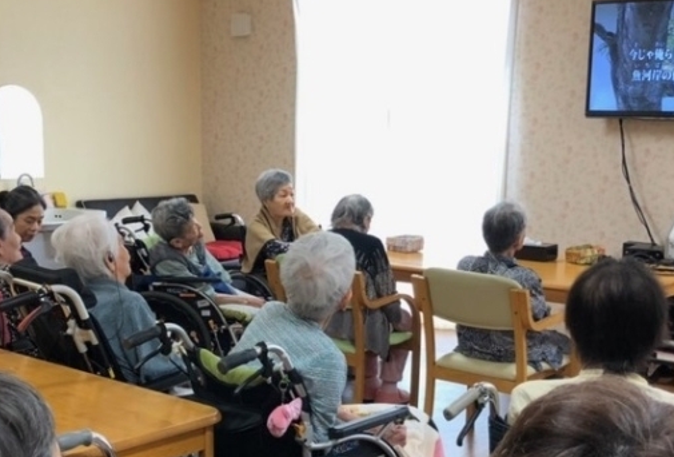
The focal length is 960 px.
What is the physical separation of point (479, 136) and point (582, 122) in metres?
0.65

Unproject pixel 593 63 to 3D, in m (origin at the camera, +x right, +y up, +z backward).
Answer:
(1.41, 0.90, -5.32)

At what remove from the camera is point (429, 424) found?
2677 millimetres

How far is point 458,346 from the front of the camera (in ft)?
12.8

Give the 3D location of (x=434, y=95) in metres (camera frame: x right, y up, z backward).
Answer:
(0.61, 0.83, -6.06)

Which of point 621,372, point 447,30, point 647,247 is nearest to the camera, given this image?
point 621,372

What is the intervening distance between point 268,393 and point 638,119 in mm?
3632

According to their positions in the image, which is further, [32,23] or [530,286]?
[32,23]

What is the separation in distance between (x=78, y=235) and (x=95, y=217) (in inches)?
6.7

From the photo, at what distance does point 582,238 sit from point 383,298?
1.95 metres

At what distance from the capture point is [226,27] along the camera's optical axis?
7.14 m

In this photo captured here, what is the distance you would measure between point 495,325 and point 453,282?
227 mm

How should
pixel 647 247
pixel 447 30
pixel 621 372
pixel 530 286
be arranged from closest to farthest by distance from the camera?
pixel 621 372, pixel 530 286, pixel 647 247, pixel 447 30

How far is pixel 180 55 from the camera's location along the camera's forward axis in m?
7.17

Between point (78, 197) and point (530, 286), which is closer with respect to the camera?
point (530, 286)

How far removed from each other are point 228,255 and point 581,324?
177 inches

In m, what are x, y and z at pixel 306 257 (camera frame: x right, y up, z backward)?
(-0.08, -0.08, -2.55)

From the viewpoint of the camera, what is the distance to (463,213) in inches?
235

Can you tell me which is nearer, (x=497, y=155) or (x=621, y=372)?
(x=621, y=372)

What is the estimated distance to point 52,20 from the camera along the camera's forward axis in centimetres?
627

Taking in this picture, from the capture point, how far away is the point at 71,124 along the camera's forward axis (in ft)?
21.1

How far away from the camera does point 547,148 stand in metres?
5.64

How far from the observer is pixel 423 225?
20.2ft
